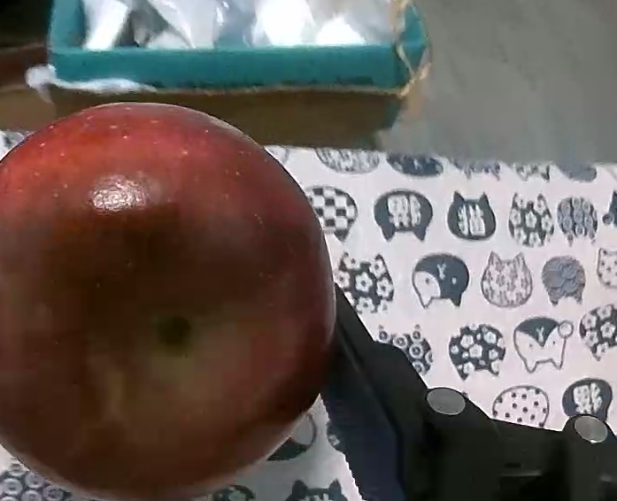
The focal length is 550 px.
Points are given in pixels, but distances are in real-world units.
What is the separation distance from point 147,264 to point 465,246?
307 millimetres

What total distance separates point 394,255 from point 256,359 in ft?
0.88

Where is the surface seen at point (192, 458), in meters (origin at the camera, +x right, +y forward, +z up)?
(-0.016, 0.082, -0.034)

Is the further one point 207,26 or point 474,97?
point 474,97

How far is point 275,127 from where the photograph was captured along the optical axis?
0.53 m

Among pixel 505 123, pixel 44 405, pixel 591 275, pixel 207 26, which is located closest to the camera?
pixel 44 405

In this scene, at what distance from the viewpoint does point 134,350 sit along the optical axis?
0.244 ft

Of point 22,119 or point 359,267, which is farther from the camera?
point 22,119

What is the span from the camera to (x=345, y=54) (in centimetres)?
46.2

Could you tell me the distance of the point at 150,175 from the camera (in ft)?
0.24

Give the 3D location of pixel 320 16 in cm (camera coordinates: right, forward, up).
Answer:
(1.9, 48.1, 21.5)

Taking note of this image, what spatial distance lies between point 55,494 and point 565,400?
0.30 meters

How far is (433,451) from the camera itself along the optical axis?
79 mm

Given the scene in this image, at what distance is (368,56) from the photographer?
472 mm

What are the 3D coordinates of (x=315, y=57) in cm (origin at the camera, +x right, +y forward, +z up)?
(1.1, 46.1, 16.6)

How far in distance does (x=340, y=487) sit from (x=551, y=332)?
17.1 centimetres

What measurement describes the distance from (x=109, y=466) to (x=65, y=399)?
14 mm

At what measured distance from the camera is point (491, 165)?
0.38m

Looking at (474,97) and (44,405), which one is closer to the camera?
(44,405)

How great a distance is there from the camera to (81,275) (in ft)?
0.23

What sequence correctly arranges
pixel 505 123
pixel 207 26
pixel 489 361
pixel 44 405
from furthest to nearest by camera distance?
pixel 505 123 > pixel 207 26 > pixel 489 361 > pixel 44 405

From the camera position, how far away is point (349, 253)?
13.32 inches

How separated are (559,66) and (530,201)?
37.68 inches
